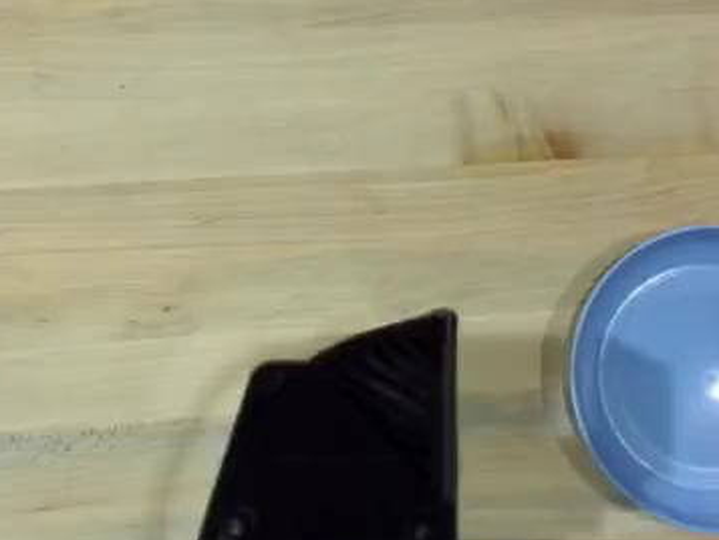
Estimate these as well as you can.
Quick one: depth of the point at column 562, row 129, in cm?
44.6 cm.
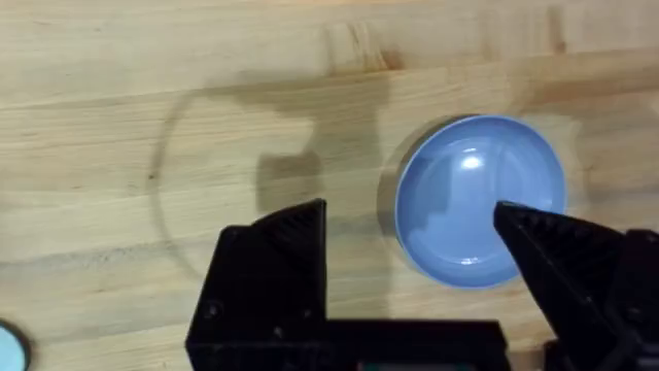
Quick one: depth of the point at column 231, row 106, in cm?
35.2 cm.
